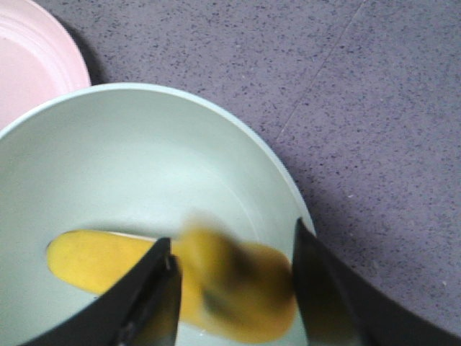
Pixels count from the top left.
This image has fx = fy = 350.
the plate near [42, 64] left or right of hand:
left
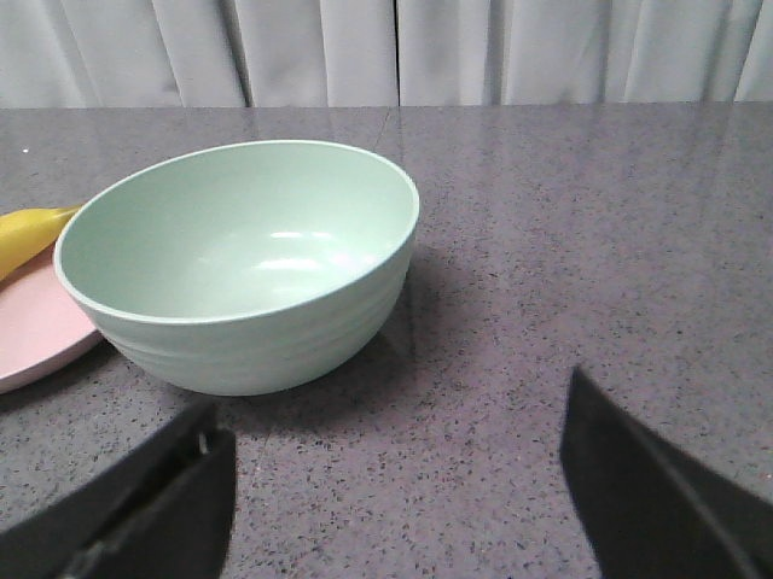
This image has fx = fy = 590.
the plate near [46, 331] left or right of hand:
left
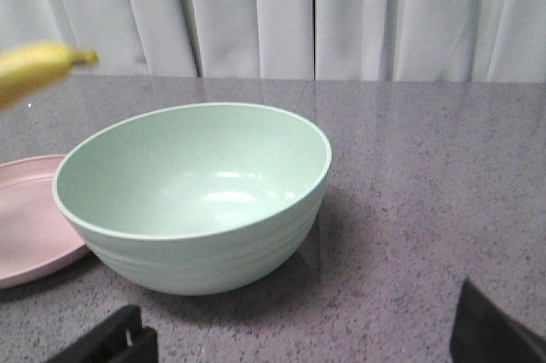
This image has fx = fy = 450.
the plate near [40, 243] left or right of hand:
left
